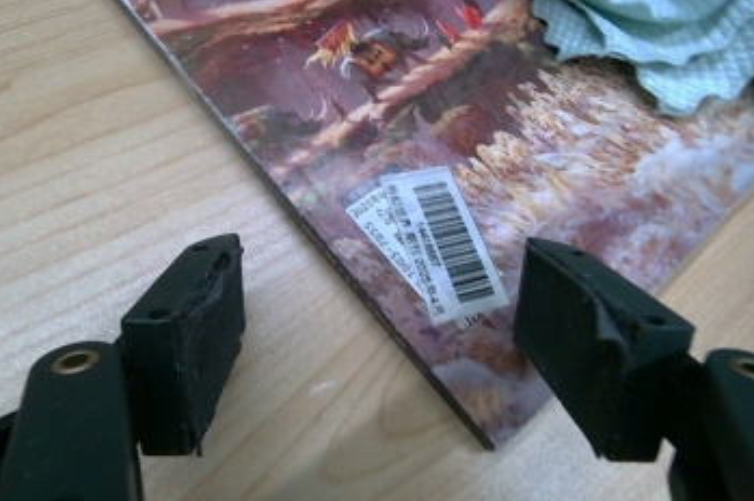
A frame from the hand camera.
depth at the cloth (cm): 15
longest side of the barcode label (cm): 4
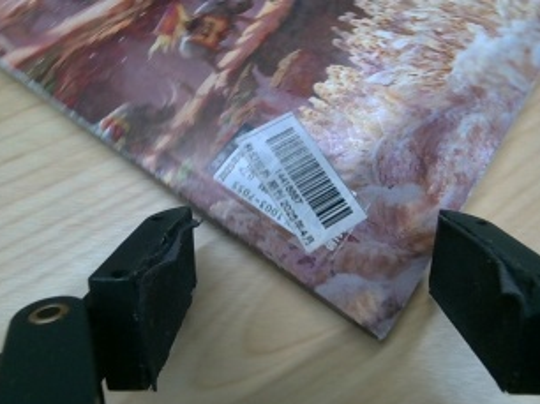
depth at the barcode label (cm): 11
